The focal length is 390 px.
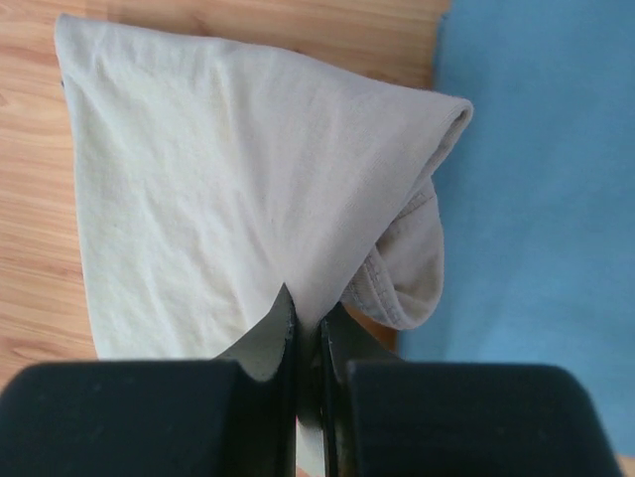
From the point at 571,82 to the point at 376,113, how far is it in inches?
3.34

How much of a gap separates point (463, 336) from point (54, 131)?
0.916ft

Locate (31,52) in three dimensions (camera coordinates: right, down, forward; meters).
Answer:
(-0.173, -0.113, 0.233)

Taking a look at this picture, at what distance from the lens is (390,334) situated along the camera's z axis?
0.22m

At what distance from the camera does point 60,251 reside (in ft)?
0.90

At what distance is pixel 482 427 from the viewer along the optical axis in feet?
0.10

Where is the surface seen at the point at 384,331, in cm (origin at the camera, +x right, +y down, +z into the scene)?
(4.1, 5.5, 22.3)

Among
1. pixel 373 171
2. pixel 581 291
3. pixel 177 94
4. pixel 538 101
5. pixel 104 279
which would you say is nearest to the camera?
pixel 373 171

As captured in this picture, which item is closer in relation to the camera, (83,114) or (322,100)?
(322,100)

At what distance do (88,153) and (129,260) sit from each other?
7.2 cm

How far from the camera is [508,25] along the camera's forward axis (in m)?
0.15

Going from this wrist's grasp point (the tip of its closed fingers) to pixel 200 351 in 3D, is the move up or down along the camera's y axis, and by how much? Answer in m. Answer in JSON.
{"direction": "down", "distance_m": 0.055}

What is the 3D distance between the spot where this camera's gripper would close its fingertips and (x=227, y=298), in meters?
0.11

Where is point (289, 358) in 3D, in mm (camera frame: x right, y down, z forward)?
(-5, 24, 76)

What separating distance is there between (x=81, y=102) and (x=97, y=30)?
42mm

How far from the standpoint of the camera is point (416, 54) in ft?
0.64

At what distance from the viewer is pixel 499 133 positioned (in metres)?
0.17

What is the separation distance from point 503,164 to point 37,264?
31.5 cm

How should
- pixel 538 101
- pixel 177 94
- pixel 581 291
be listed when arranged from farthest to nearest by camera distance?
pixel 177 94
pixel 581 291
pixel 538 101

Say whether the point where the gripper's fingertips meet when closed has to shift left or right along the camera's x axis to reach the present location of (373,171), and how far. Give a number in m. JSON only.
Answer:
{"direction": "right", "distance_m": 0.021}

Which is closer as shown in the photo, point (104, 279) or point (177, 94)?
point (177, 94)

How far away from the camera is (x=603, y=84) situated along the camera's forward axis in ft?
0.50

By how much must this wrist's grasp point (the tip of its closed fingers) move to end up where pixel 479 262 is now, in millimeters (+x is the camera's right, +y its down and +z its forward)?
(83, -8, 38)

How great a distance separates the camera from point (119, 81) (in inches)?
8.54

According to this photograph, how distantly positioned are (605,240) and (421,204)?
3.75 inches

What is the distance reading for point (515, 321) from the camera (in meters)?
0.19

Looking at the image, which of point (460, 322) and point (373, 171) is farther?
point (460, 322)
